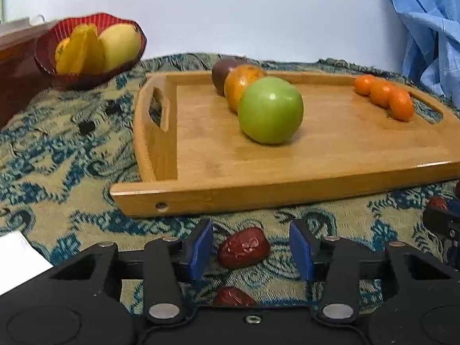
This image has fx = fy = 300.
[request] Which one's further back, the green apple or the orange fruit @ <401, 103>?
[reply] The orange fruit
[request] The green apple width?
[reply] 0.056 m
[request] What is the distance between the camera and the red bowl?
[reply] 0.436 m
[request] What's the depth of the wooden tray in this frame?
[reply] 0.237 m
